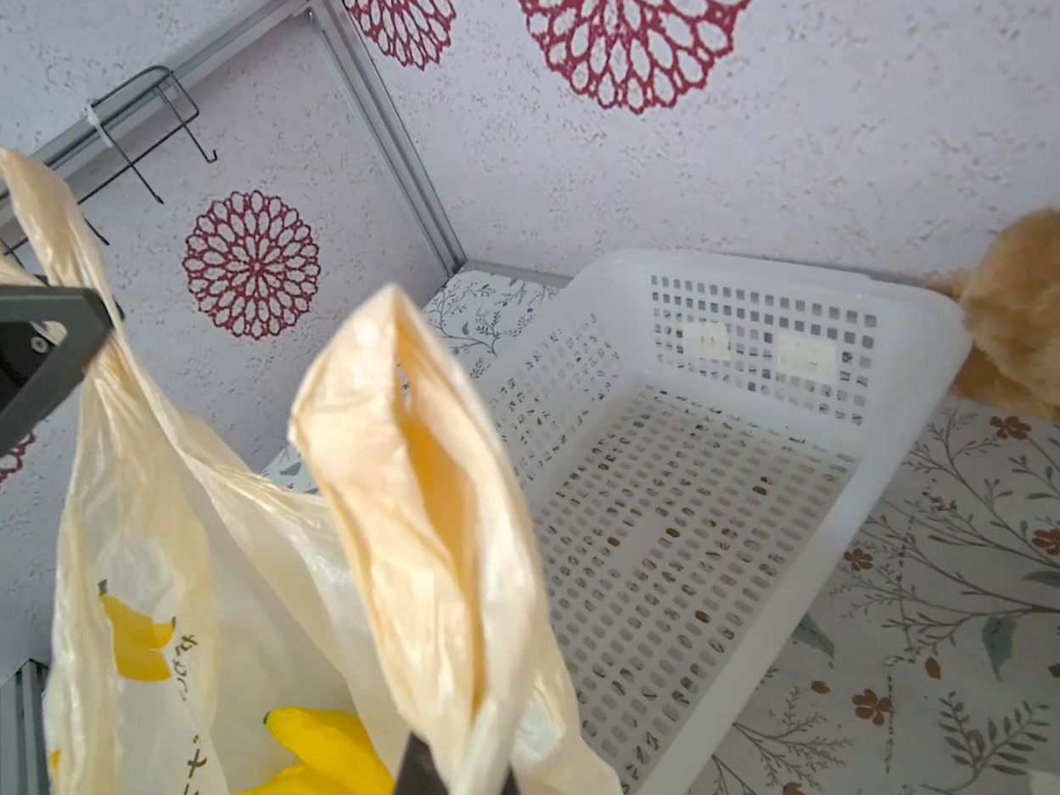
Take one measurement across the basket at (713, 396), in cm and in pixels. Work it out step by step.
Real size ≈ 26.2 cm
Edge pixels: (491, 366), (824, 582)
Size in the image = √((824 - 491)² + (582 - 366)²) = 397 px
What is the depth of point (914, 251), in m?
0.42
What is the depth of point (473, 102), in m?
0.62
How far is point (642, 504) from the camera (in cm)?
44.5
